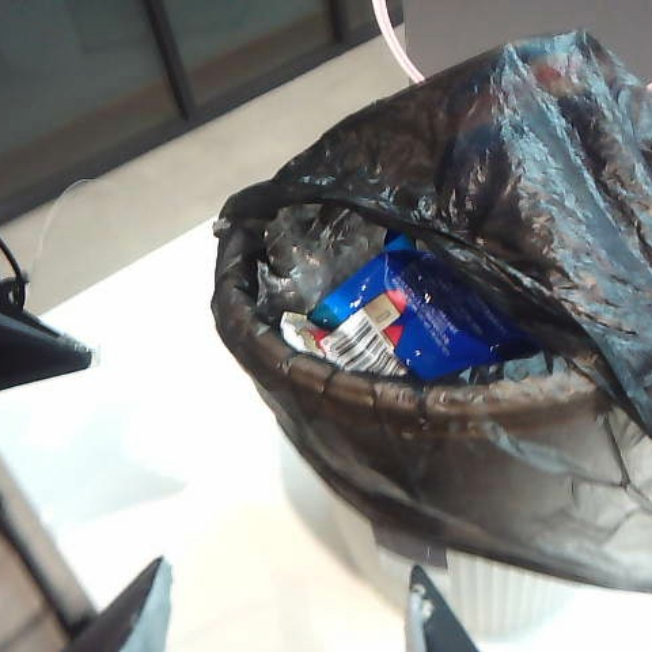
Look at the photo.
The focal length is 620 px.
Q1. Would a 37 centimeters advance of the TCP along its approach vector fall short of the blue packet seen at (442, 329)? Answer yes or no.
A1. No

Q2. Left of the end effector or right of it, where's the blue packet seen at (442, 329)?
A2. Right

